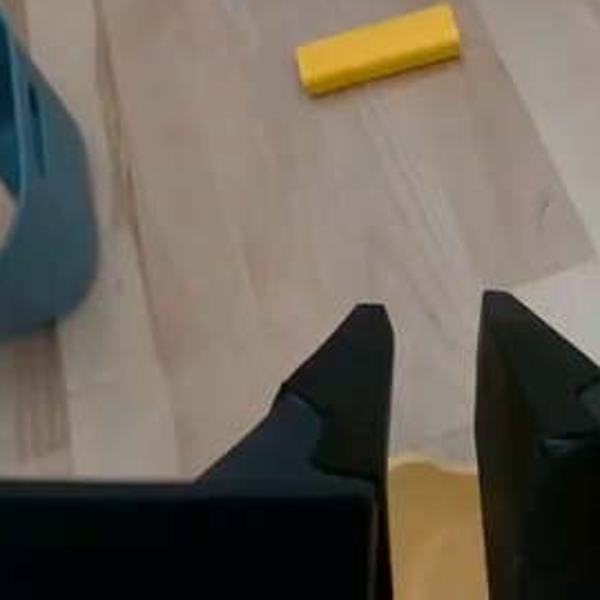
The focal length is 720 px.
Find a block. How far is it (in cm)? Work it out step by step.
Pixel: (373, 52)
Opposite edges: (299, 73), (455, 28)
Span in pixels = √((455 − 299)² + (73 − 28)²) = 162 px
Actual span ≈ 7.5 cm
Depth = focal length × actual span / span in pixels = 720 × 7.5 / 162 = 33.3 cm
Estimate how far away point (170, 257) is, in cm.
33.4
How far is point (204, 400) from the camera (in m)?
0.302
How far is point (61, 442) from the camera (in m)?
0.310
